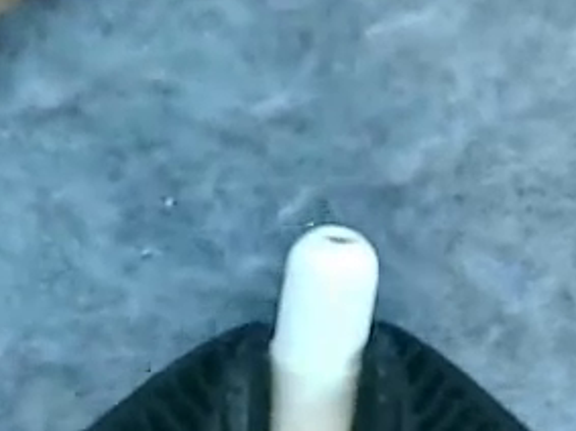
Input: Estimate how far point (72,226) lies from point (92,249) in the physical scene.
Output: The distance is about 4 millimetres.
Input: What's the length of the vector from point (279,167) to point (365,35)?
Output: About 19 millimetres.
Input: point (200,281) further than 300 millimetres from cam
Output: No
Input: Tell me the distance from the viewpoint to point (224,39).
Output: That's 105 millimetres.
Input: Give the depth of point (92,249) relative to the camera.
Output: 116 millimetres.
Input: What is the distance between the camera and point (72,226)?
Output: Point (72,226) sits about 116 millimetres away.
